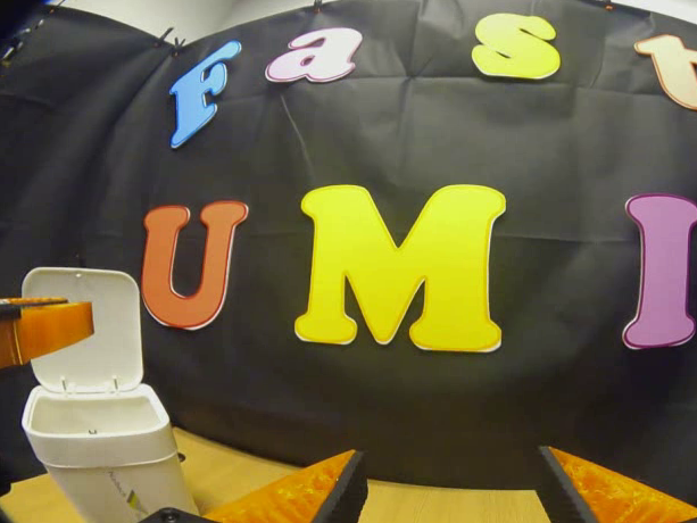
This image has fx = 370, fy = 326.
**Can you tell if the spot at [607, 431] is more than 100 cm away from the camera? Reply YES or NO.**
NO.

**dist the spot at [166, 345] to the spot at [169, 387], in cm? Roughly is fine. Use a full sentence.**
The distance from the spot at [166, 345] to the spot at [169, 387] is 12 cm.

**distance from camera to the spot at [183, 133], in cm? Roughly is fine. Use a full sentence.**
The spot at [183, 133] is at a depth of 87 cm.

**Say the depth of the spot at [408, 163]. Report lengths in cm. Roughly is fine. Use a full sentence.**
Looking through the camera, the spot at [408, 163] is about 64 cm away.

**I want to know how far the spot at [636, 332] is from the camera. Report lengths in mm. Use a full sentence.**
The distance from the camera to the spot at [636, 332] is 444 mm.

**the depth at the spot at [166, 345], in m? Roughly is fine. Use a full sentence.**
The z-distance from the camera to the spot at [166, 345] is 0.75 m.

